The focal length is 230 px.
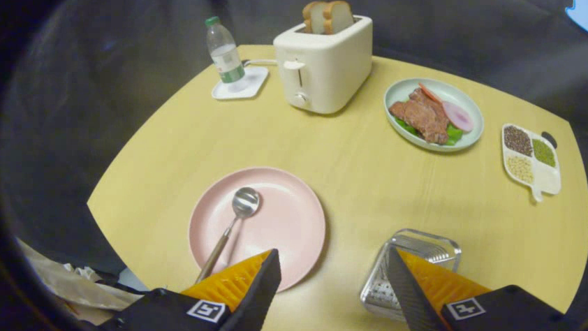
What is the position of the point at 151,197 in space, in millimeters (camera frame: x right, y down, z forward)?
(-304, 74, 410)

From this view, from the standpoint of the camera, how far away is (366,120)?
0.400 meters

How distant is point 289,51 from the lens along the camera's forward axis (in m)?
0.329

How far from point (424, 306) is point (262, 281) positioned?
0.265 ft

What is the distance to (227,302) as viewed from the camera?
82 millimetres

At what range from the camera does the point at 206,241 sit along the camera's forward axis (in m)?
0.318

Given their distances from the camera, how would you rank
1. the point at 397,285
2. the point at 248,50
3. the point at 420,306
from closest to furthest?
the point at 420,306, the point at 397,285, the point at 248,50

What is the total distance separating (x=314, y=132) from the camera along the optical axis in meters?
0.407

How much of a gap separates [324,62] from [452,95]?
11.40 inches

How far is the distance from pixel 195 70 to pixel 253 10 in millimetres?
375

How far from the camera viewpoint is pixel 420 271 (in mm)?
97

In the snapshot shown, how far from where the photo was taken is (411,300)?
0.081m

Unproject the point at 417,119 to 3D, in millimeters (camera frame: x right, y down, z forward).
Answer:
(199, -88, 330)

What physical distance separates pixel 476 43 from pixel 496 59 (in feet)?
0.240

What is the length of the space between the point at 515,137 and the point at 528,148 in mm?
38

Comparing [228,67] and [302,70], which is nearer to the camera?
[302,70]

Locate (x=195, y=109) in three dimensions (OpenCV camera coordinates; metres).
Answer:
(-0.259, -0.159, 0.539)

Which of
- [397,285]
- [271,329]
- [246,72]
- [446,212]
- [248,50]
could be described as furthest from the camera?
[248,50]

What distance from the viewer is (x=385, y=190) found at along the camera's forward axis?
0.313 meters

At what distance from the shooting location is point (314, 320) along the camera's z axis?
230mm

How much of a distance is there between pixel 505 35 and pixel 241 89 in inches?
27.21

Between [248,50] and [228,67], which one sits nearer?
[228,67]

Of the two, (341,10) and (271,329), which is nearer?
(271,329)
